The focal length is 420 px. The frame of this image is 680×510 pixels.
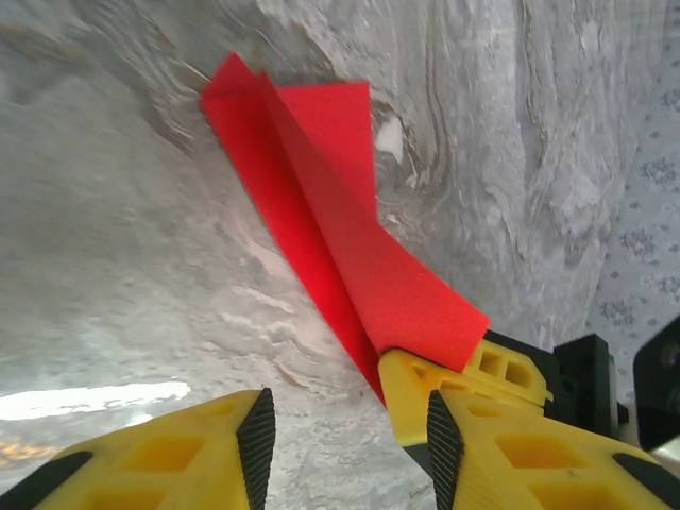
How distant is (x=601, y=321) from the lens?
0.65 meters

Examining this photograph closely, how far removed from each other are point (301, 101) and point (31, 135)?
0.08m

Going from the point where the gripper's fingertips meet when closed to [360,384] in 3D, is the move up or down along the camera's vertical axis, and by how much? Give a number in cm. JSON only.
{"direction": "down", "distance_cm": 3.1}

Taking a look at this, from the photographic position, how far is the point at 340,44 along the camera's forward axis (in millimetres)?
153

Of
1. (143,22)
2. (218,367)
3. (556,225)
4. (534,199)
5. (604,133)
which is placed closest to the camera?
(143,22)

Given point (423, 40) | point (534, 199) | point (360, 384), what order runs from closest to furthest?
point (423, 40) → point (360, 384) → point (534, 199)

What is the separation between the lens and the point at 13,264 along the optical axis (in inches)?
3.74

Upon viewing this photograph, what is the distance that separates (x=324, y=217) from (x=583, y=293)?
1.803ft

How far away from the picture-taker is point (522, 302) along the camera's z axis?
37.9 cm

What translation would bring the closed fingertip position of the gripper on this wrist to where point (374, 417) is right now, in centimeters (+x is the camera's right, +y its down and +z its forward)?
(1.5, 5.5, 13.8)

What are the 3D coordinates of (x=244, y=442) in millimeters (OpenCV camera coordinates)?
(-17, 32, 71)

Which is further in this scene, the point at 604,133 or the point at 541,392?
the point at 604,133

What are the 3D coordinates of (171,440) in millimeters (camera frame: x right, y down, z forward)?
(-30, 32, 70)

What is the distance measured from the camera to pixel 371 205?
0.602 ft

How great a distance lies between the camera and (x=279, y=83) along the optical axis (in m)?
0.14

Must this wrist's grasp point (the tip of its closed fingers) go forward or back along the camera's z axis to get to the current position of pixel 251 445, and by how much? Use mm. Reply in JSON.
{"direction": "back", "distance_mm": 17}

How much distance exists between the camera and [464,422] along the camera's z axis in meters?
0.07

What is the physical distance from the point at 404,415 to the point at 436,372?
0.02 metres

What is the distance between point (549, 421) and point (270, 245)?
0.344 feet

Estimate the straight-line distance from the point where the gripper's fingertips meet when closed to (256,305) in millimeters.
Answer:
69

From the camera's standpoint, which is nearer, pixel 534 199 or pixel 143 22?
pixel 143 22

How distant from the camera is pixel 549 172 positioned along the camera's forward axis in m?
0.36

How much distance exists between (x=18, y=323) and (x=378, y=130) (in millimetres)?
141

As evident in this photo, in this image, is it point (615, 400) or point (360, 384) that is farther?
point (360, 384)

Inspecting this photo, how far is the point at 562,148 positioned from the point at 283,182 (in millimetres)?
320

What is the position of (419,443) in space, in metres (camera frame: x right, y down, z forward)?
(0.029, 0.075, 0.165)

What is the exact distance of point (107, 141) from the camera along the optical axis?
0.340ft
